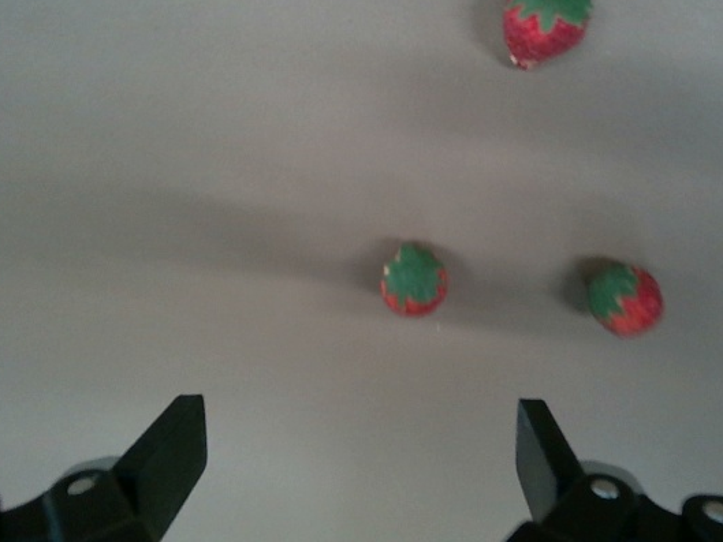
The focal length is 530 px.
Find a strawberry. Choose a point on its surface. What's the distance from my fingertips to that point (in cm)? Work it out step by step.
Where the fingertips would meet: pixel (366, 408), depth ≈ 16.4 cm
Strawberry: pixel (548, 10), depth ≈ 19.2 cm
Ahead = object depth − fingertip depth = 19.2 − 16.4 = 2.8 cm
Right of the fingertips ≈ 6.5 cm
Down from the fingertips ≈ -13.5 cm
Straight-line distance = √(ahead² + right² + down²) = √(2.8² + 6.5² + (-13.5)²) = 15.2 cm
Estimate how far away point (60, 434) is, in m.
0.314
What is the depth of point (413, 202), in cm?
24.9
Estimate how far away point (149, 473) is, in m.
0.116
